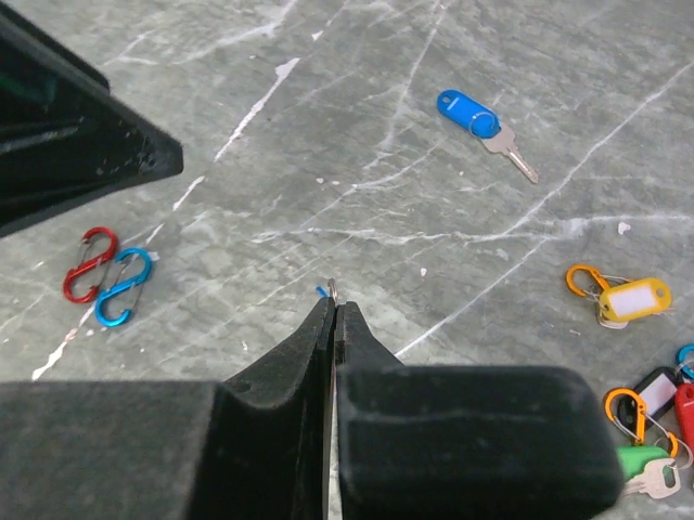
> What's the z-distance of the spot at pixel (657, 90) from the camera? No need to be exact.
About 31 centimeters.
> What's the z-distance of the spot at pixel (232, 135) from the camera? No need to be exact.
About 30 centimeters.
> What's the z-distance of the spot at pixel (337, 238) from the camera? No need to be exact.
About 28 centimeters.
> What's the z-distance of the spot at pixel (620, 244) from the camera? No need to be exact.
About 29 centimeters.
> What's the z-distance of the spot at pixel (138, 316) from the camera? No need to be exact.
About 27 centimeters.
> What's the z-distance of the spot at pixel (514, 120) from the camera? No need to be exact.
About 31 centimeters.
